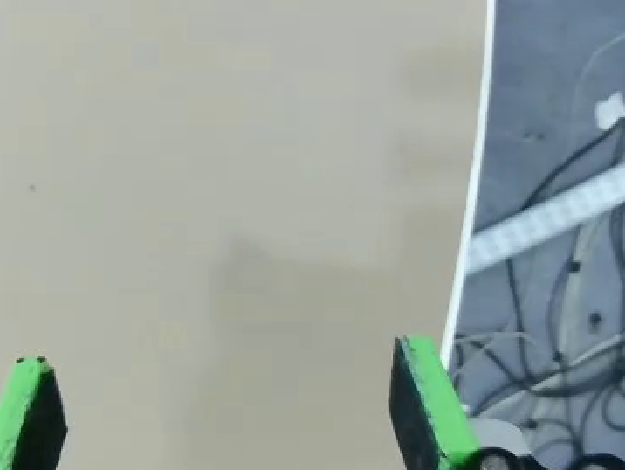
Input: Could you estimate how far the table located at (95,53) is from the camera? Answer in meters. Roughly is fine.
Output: 0.25 meters, roughly.
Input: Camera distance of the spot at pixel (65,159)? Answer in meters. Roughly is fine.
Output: It's 0.26 meters away.
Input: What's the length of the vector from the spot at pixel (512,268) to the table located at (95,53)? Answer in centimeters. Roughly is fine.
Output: About 101 centimeters.
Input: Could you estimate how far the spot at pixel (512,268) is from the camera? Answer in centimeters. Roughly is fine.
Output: Roughly 113 centimeters.
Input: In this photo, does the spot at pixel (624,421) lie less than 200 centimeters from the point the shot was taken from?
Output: yep
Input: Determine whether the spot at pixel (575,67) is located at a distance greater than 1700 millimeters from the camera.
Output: nope
